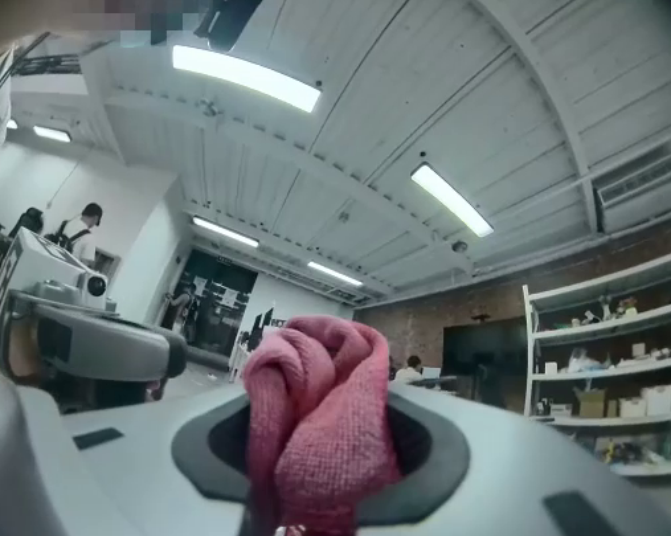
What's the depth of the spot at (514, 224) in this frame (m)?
2.32 meters

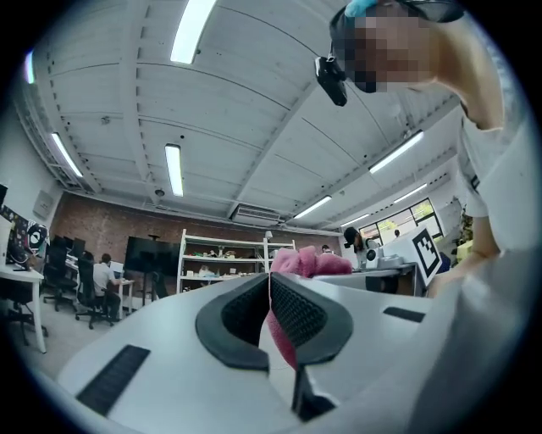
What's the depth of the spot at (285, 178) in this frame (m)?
2.80 meters

